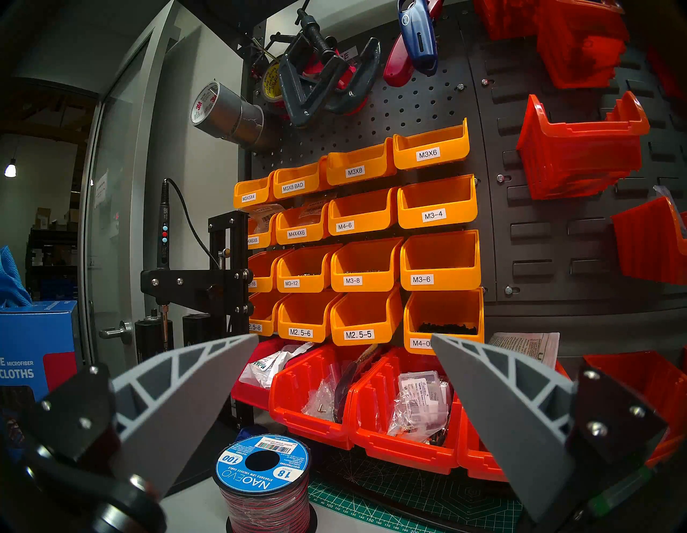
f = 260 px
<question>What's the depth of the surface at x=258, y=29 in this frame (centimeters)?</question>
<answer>The camera is separated from the surface at x=258, y=29 by 58.8 cm.</answer>
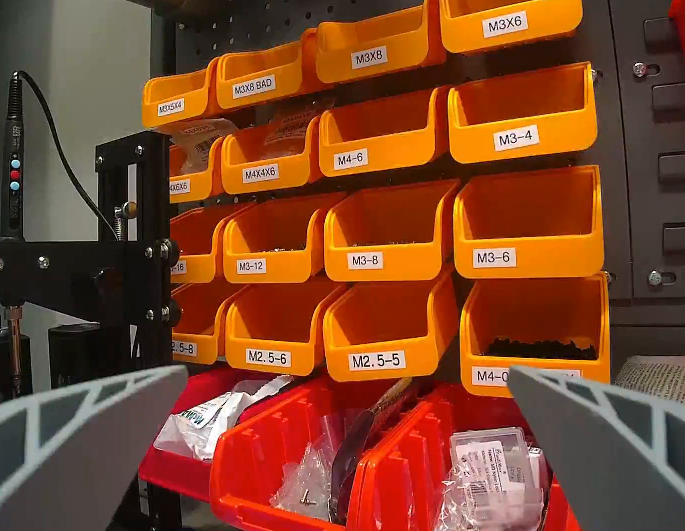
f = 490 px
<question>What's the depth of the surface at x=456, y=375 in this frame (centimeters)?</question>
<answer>The camera is separated from the surface at x=456, y=375 by 39.0 cm.</answer>
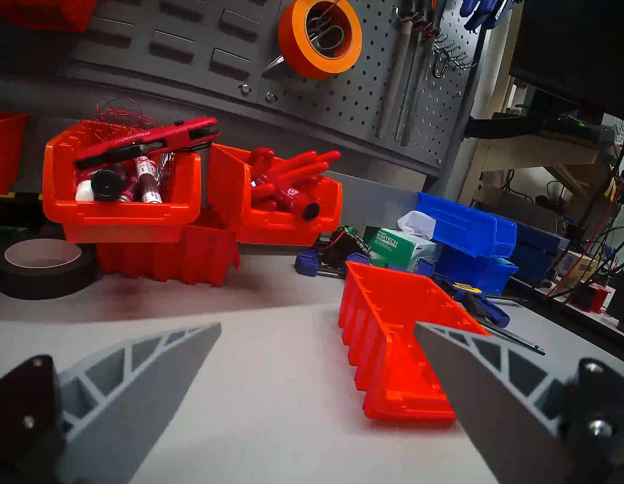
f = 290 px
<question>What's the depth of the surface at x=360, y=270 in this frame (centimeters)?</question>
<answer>The camera is separated from the surface at x=360, y=270 by 32.0 cm.</answer>
